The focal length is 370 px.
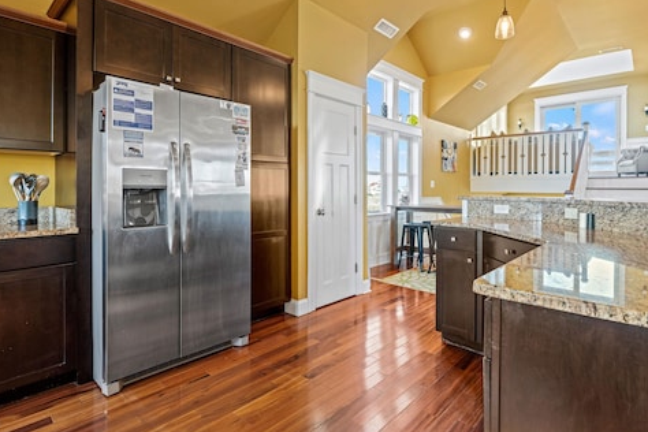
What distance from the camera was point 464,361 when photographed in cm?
269

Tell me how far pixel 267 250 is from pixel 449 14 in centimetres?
457

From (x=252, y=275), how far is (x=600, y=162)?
30.1 feet

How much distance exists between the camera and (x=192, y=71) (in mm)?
2855

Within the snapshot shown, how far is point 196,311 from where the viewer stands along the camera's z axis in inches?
106

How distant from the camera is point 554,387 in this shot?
113cm

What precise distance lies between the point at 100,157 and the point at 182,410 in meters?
1.53

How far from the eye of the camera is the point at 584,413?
1.08 m

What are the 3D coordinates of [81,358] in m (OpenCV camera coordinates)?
(-1.49, 0.87, 2.47)

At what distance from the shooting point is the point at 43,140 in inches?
99.3

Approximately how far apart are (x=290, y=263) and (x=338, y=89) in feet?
6.11

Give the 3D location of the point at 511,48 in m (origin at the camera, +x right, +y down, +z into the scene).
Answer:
(2.96, -2.63, 5.52)

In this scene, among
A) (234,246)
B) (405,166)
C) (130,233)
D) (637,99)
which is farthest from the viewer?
(637,99)

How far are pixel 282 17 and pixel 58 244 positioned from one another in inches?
110

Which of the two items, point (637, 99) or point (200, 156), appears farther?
point (637, 99)

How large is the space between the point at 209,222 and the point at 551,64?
7.19m

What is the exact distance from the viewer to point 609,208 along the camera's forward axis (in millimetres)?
2351

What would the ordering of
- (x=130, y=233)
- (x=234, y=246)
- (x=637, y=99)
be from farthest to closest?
(x=637, y=99), (x=234, y=246), (x=130, y=233)

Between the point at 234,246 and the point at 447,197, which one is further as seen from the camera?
the point at 447,197

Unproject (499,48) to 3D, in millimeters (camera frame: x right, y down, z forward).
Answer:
(2714, -2585, 5431)

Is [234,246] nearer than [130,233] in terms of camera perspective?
No

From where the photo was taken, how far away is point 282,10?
11.8ft

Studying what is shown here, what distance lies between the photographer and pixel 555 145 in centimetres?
704
